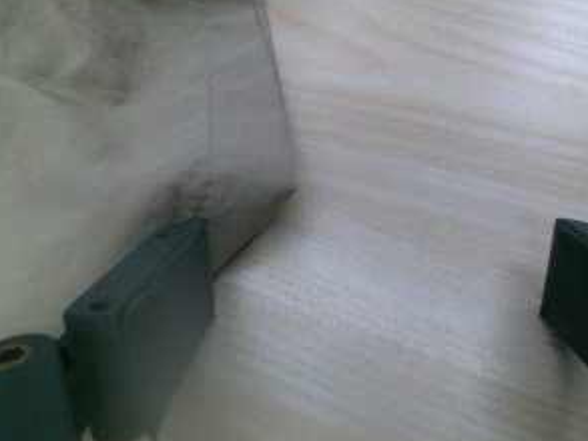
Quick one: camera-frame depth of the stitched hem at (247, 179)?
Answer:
10.7 centimeters
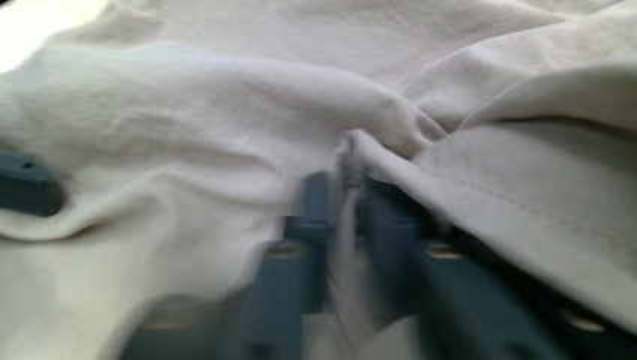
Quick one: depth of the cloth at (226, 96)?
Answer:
11.2 centimeters
